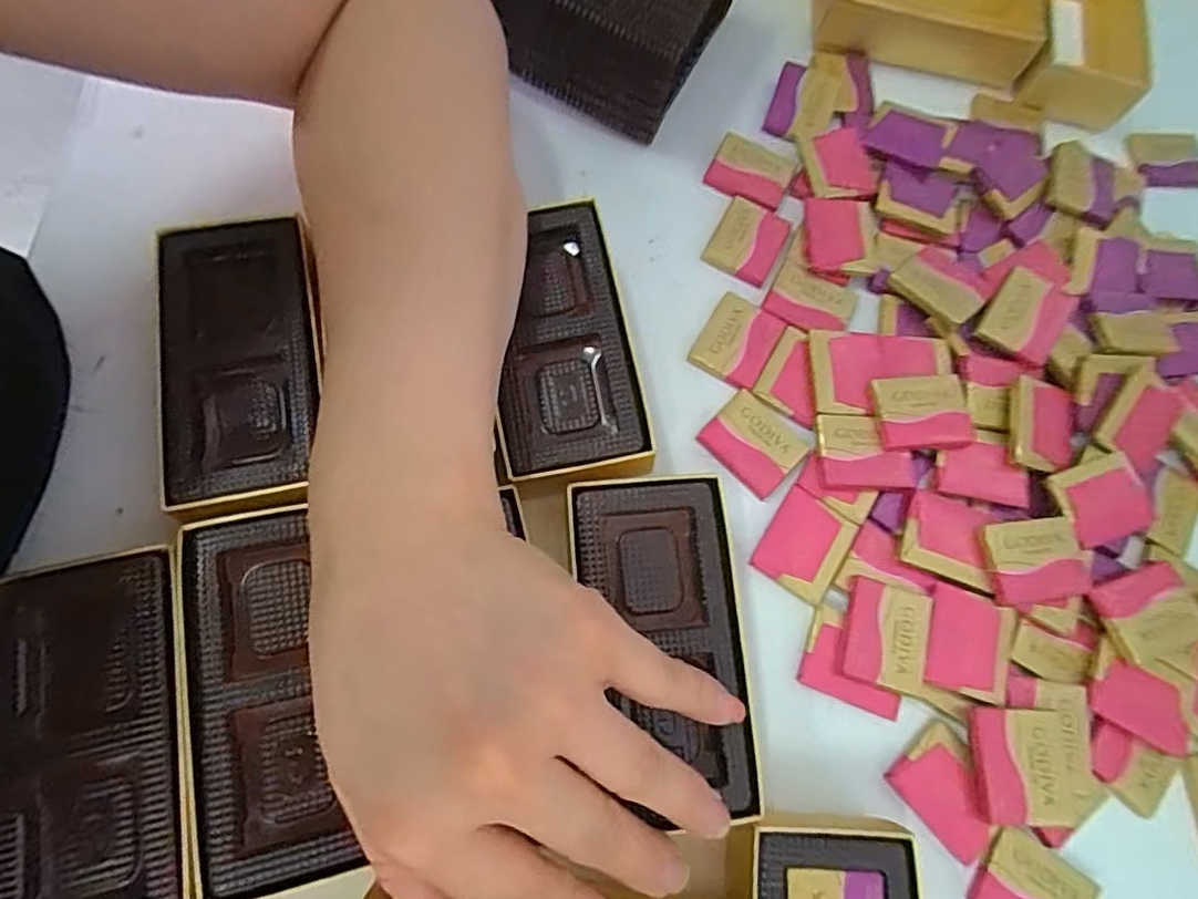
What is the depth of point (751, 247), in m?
0.32
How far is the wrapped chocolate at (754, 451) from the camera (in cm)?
28.4
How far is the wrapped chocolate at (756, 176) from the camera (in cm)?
32.8
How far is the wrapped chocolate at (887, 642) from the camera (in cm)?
25.8
